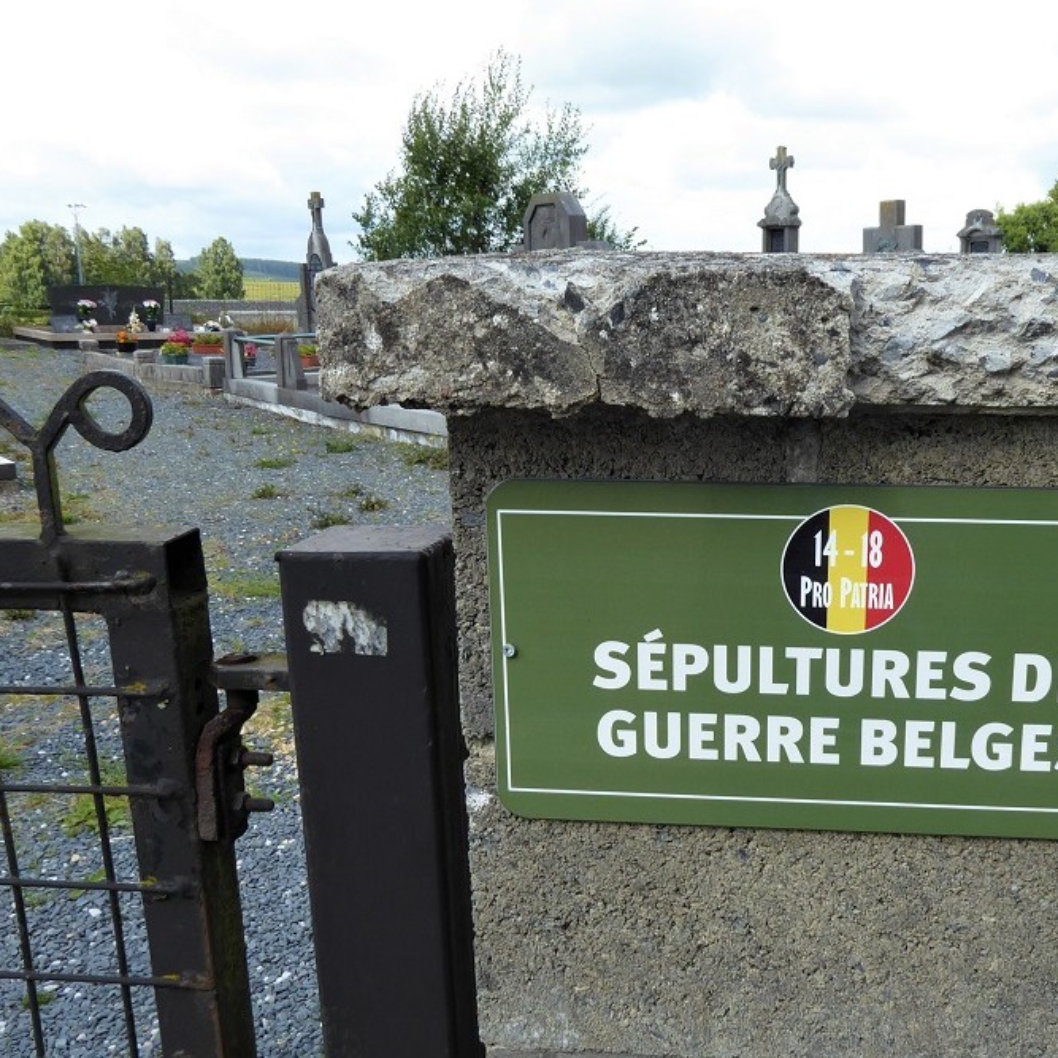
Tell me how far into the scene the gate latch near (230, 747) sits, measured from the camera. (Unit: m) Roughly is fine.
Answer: Approximately 0.96 m.
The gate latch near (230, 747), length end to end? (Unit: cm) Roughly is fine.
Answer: Probably 14 cm.
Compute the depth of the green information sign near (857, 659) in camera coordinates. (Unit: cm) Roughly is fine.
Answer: Roughly 82 cm.
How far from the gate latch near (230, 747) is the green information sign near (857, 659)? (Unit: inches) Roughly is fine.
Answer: That's roughly 19 in.
